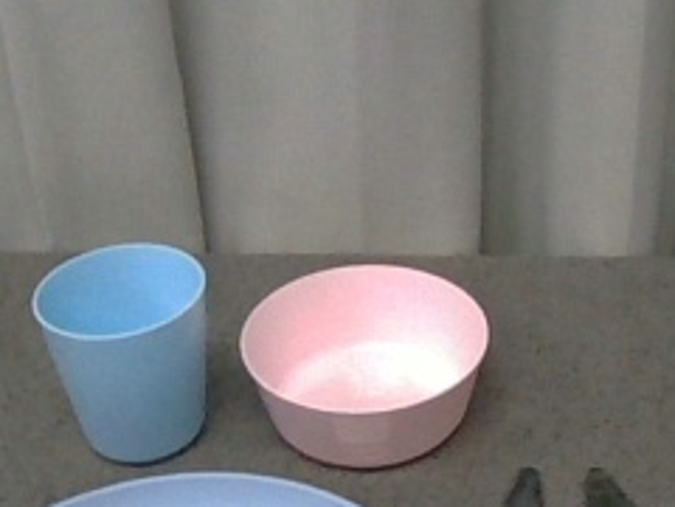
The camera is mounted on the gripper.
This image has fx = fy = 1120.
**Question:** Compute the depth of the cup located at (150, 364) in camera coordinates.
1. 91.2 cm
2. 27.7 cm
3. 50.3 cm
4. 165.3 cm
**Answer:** 3

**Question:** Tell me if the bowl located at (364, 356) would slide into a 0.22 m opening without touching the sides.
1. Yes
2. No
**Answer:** 1

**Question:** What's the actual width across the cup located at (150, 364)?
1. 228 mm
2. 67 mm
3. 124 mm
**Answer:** 2

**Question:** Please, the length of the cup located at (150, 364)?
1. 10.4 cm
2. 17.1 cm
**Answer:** 1

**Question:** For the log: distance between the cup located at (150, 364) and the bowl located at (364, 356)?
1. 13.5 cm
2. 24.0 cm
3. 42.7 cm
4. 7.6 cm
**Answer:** 1

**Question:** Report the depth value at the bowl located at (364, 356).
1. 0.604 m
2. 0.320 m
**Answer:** 1

